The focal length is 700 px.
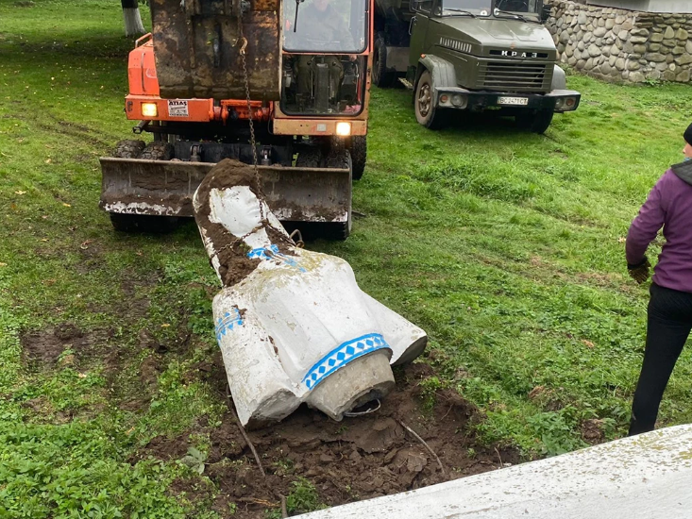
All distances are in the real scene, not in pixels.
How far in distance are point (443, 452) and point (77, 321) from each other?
2.93 meters

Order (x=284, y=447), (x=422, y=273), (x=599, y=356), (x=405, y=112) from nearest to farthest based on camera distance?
1. (x=284, y=447)
2. (x=599, y=356)
3. (x=422, y=273)
4. (x=405, y=112)

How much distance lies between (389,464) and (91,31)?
20822 millimetres

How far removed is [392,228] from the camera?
748cm

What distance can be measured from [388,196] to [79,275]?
151 inches

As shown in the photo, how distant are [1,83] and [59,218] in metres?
8.20

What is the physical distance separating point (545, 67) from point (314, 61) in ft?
17.2

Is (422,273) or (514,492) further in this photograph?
(422,273)

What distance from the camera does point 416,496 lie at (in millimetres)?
2670

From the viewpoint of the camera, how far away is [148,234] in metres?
7.02

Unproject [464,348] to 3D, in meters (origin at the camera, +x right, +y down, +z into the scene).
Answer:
(0.83, 0.63, 4.94)

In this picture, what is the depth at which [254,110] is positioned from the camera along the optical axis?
7.32 m

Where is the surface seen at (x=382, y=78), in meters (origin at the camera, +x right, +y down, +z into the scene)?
(0.80, -3.91, 15.20)

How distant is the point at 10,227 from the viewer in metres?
6.94

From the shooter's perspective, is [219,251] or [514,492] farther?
[219,251]

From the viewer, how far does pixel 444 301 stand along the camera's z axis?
5.67 meters

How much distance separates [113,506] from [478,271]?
155 inches

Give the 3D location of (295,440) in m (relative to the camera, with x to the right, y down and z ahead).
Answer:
(-0.29, 1.04, 4.01)

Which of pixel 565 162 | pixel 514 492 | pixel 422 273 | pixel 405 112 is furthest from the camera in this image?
pixel 405 112

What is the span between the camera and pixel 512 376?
4.57 meters

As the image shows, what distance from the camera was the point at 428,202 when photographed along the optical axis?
327 inches

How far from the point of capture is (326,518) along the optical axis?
8.43 feet

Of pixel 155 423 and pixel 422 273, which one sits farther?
pixel 422 273
